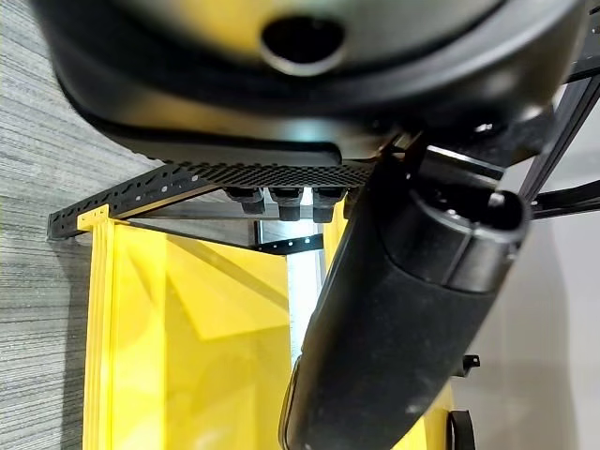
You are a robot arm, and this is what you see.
**Question:** In terms of distance to the camera, which is greater: point (398, 238) or point (132, 173)?
**Answer:** point (132, 173)

**Question:** How far into the scene is point (406, 312), counting from the camera?
**Answer:** about 0.073 m

**Question:** what's the real distance point (406, 312) to point (201, 249)
**Answer:** about 0.528 m

**Question:** Tell me the distance from the camera to point (100, 365).
**Answer:** about 0.384 m

**Question:** Next: point (291, 189) or point (201, 249), which is closer to the camera?
**Answer:** point (291, 189)

